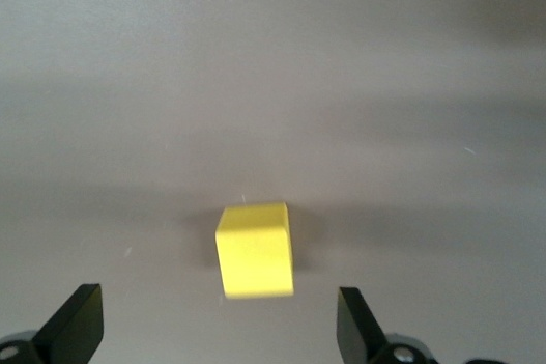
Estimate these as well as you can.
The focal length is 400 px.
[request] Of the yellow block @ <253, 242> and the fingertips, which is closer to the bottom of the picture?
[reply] The fingertips.
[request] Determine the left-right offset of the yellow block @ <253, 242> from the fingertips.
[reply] 0.6in to the right.
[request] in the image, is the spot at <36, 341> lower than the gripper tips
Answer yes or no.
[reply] Yes.
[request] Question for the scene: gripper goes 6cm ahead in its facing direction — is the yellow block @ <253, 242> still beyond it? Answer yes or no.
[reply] Yes.
